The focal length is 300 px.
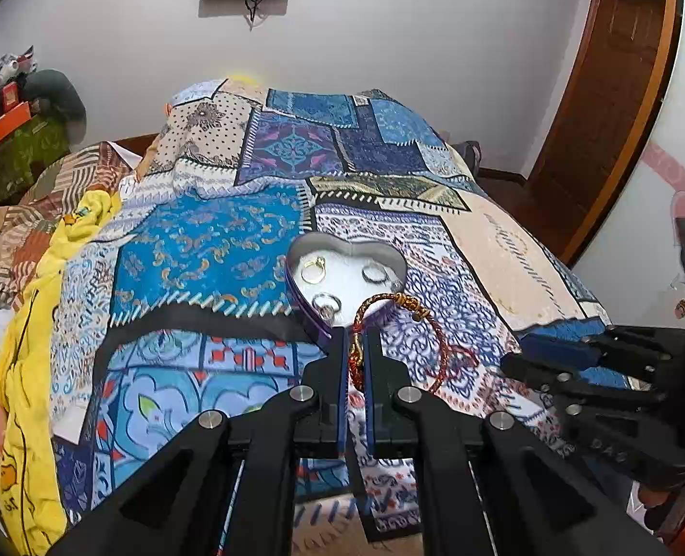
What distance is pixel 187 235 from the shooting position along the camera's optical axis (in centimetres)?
27.5

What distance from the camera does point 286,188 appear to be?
0.397m

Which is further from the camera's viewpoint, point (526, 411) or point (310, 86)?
point (310, 86)

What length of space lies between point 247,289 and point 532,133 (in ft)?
7.646

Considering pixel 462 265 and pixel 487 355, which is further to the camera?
pixel 462 265

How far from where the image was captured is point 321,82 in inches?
49.21

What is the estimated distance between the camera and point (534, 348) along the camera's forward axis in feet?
0.550

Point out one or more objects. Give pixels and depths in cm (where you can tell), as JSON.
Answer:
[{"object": "wooden door", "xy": [612, 96]}, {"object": "heart-shaped tin", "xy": [297, 291], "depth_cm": 21.4}]

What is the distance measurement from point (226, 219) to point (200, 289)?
0.357ft

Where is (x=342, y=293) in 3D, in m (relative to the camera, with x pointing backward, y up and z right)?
(-0.231, -0.012, 0.000)

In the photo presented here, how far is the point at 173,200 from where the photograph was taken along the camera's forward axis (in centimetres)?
35.8

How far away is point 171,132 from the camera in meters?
0.513

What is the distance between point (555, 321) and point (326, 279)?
0.829 ft

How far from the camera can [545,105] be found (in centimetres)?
149.5

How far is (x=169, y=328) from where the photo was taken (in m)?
0.190

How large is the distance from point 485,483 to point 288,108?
0.827 meters

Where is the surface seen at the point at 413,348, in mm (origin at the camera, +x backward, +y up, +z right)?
(-223, -56, 55)

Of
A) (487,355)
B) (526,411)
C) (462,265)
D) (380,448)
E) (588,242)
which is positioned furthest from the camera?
(588,242)
